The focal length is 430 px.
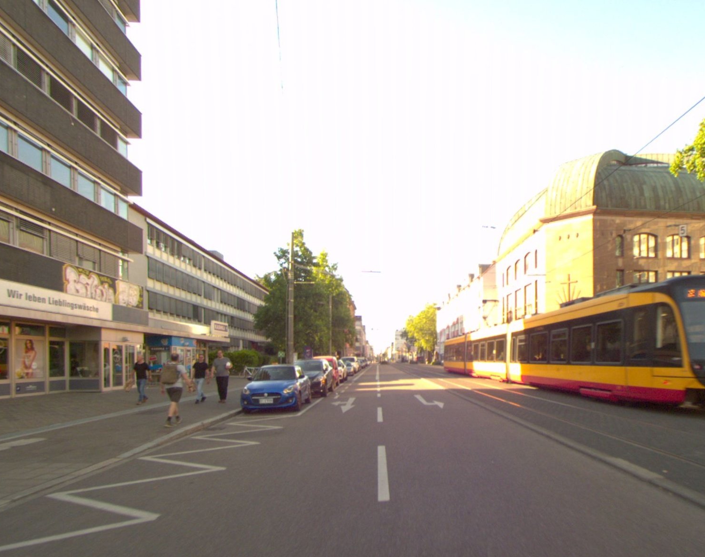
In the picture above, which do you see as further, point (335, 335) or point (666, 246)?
point (335, 335)

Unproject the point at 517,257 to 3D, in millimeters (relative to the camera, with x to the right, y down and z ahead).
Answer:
(21501, -2630, 54569)

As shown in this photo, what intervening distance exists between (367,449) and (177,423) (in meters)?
5.44

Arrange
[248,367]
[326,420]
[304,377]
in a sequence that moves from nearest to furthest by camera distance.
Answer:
1. [326,420]
2. [304,377]
3. [248,367]

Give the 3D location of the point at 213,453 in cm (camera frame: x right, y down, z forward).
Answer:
(-259, 334, 818)

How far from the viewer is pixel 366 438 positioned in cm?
861

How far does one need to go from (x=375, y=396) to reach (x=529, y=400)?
21.8 ft

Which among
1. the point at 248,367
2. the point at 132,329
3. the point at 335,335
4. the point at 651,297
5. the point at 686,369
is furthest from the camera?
the point at 335,335

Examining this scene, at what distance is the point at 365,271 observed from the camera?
34.3m

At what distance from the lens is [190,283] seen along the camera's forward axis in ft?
181

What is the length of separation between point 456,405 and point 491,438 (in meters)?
5.81

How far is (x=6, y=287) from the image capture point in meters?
15.4

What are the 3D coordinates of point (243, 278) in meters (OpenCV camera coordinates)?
(-17.06, 0.62, 74.76)

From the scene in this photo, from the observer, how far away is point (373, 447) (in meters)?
7.69

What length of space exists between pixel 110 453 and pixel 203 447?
1556mm

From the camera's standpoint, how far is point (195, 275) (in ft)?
184

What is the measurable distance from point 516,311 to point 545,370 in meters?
40.8

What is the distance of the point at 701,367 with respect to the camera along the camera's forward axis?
800 centimetres

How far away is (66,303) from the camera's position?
58.8ft

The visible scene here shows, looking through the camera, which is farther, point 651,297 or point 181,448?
point 651,297

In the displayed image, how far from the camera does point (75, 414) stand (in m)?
13.5

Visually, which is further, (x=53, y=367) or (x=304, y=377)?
(x=53, y=367)

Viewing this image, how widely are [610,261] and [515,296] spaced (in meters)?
15.0
